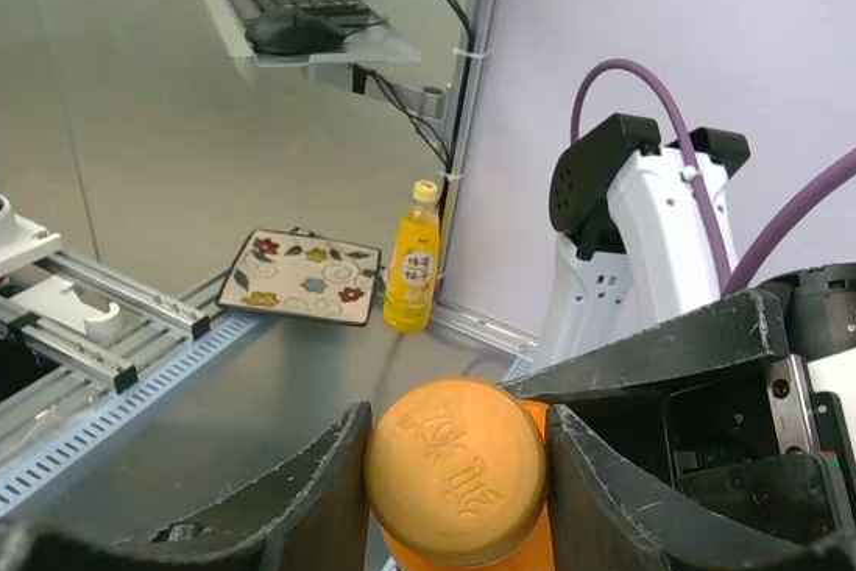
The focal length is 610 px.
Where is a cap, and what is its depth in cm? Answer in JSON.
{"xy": [424, 189], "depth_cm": 77.8}
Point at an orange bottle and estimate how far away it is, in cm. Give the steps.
Pixel: (456, 451)
Edge pixels: (369, 500), (544, 491)
Apparent span = √((544 - 369)² + (500 - 491)²) = 175 px
Physical span ≈ 3.5 cm
Depth = focal length × physical span / apparent span = 610 × 3.5 / 175 = 12.2 cm
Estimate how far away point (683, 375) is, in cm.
17.0
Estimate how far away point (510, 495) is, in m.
0.120
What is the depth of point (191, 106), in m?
1.392
